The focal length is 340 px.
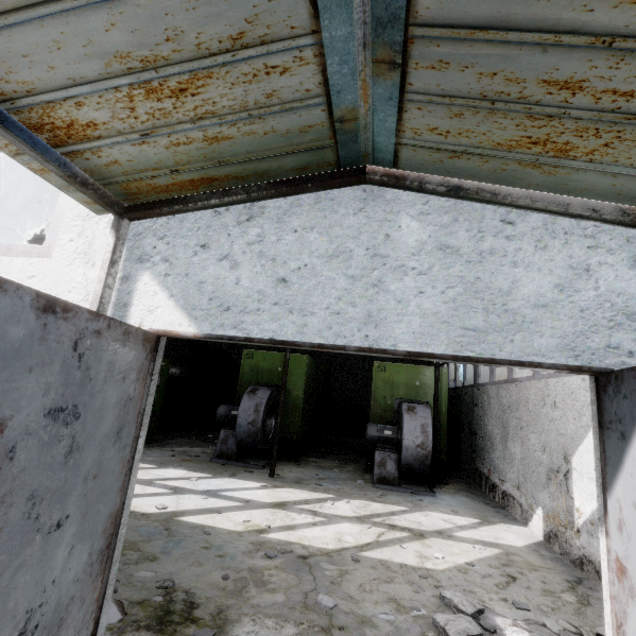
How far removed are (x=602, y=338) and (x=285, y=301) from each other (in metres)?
1.56

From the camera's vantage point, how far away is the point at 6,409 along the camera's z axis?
105cm

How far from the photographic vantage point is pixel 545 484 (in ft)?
18.5

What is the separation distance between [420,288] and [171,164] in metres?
1.45

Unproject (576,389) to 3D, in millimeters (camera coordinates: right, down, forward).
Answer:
(3760, 1033, 4957)

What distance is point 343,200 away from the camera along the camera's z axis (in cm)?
197

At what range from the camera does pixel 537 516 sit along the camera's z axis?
582cm

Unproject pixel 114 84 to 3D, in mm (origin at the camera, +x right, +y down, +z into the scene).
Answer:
(-794, -910, 1315)

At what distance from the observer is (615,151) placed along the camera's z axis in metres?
1.35

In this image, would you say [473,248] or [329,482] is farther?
[329,482]

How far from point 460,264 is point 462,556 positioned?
469cm

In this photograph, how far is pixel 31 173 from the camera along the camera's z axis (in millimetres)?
9297

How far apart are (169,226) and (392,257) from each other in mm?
1385

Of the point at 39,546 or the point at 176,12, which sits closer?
the point at 176,12

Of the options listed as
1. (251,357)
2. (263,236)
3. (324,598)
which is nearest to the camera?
(263,236)

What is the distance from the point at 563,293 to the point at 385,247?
894 millimetres

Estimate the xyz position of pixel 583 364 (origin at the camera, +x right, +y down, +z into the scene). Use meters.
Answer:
(1.23, 0.22, 1.58)

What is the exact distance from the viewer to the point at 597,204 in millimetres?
1609

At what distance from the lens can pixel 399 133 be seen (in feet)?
5.19

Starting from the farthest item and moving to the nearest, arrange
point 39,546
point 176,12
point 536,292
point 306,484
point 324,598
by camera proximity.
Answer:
1. point 306,484
2. point 324,598
3. point 536,292
4. point 39,546
5. point 176,12

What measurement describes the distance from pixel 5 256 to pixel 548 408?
7.13m

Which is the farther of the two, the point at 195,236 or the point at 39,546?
the point at 195,236

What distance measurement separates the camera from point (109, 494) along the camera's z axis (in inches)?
65.9
